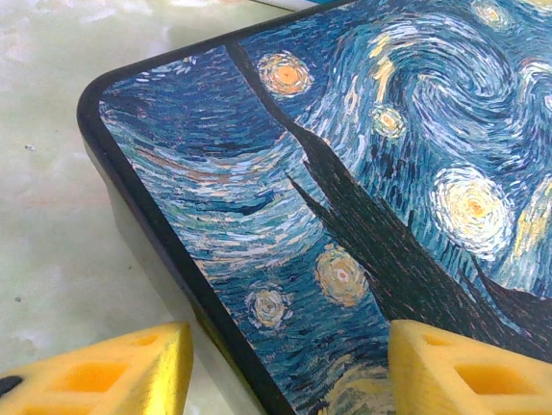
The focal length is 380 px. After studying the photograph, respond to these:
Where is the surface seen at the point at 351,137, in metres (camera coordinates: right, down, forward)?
(0.023, -0.021, 0.114)

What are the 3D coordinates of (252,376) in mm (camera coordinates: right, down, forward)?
(-5, 36, 82)

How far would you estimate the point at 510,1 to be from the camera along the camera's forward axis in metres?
0.17

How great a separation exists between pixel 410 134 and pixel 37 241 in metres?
0.15

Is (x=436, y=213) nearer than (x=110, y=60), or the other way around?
(x=436, y=213)

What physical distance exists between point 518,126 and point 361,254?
9.0 centimetres

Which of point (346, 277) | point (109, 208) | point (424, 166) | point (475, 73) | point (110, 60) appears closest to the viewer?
point (346, 277)

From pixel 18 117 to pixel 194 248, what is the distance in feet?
0.46

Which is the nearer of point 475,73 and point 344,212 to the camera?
point 344,212

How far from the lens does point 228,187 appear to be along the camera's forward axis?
0.318ft

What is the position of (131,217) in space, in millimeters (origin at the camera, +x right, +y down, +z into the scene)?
(-36, 2, 94)

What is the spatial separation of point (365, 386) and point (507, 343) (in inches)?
1.80

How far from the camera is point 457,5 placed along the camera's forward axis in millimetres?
158

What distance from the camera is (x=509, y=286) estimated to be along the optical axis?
4.34 inches

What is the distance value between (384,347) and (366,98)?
76 mm

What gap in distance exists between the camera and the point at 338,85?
121 millimetres

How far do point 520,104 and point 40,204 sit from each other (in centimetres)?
20.2

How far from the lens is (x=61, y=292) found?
0.15 meters

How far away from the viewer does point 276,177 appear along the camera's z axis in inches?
4.01

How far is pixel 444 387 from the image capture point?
0.06 meters

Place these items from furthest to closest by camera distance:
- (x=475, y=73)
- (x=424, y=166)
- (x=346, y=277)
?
(x=475, y=73), (x=424, y=166), (x=346, y=277)

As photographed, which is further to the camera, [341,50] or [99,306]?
[99,306]

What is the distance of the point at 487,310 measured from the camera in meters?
0.10
